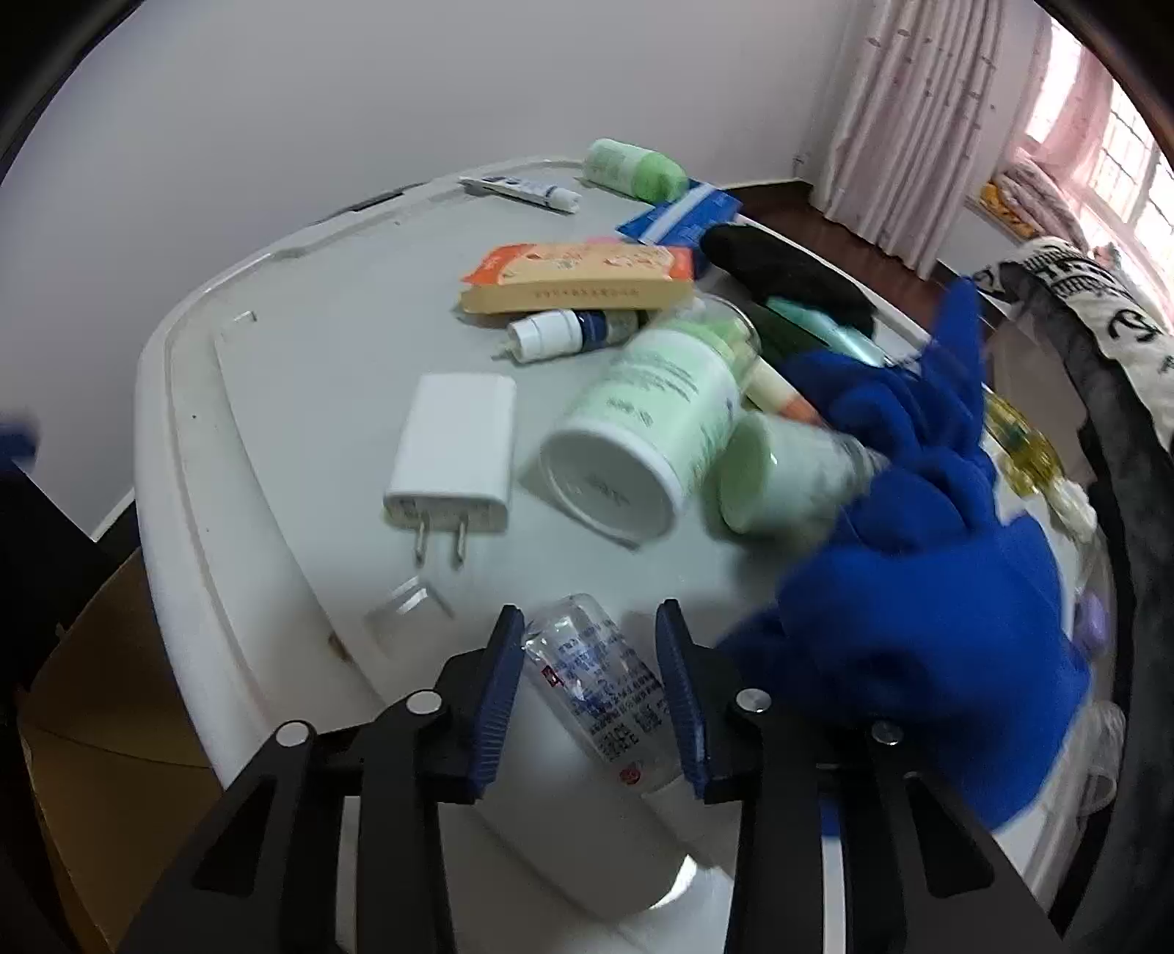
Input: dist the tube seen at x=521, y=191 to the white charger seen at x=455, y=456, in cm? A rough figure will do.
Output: 27 centimeters
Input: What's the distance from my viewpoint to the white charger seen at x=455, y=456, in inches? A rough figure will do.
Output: Somewhere near 5 inches.
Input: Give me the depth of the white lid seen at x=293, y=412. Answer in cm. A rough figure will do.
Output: Depth: 16 centimeters.
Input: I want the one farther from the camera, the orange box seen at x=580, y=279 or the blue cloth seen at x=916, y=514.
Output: The orange box sits farther back.
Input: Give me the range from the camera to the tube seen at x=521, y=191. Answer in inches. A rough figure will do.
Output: Somewhere near 11 inches.
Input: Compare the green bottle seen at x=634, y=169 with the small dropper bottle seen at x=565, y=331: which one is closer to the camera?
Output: That's the small dropper bottle.
